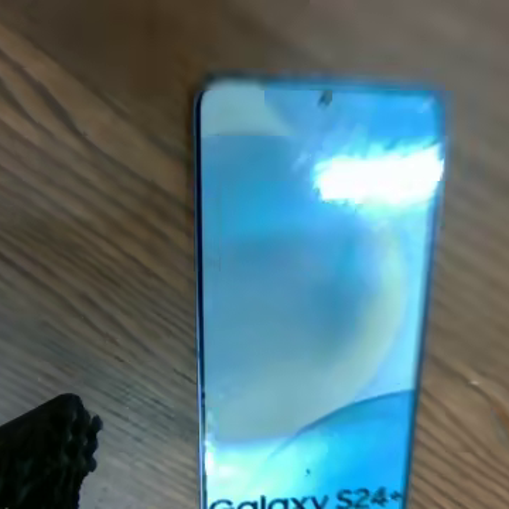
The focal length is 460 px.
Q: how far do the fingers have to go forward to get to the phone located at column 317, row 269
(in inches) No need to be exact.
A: 2 inches.
